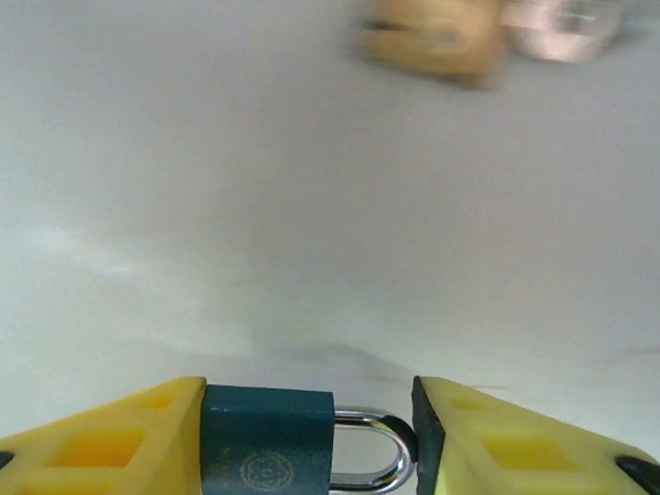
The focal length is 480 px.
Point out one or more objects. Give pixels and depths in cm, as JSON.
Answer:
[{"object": "small teal padlock", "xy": [267, 447], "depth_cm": 8.6}, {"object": "small brass padlock", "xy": [444, 4], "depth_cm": 8.3}]

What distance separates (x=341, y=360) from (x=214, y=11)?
0.084 metres

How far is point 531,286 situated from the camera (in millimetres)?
113

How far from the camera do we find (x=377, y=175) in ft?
0.345

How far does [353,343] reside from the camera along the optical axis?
0.388 ft

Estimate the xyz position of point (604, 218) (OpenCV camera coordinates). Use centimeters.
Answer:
(6.0, -0.7, 10.8)

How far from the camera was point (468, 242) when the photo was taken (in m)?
0.110

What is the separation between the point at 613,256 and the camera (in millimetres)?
110

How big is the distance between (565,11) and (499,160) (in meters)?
0.031

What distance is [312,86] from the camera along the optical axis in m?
0.100

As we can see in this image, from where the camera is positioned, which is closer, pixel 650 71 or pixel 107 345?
pixel 650 71

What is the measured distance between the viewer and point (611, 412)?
123mm

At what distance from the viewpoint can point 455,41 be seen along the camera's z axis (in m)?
0.085

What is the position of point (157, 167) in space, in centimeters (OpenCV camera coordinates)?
(-3.8, -1.8, 10.5)

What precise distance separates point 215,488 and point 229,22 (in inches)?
3.54

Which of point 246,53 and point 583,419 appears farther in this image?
point 583,419

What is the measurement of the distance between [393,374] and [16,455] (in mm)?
82

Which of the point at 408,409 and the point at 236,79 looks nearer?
the point at 236,79
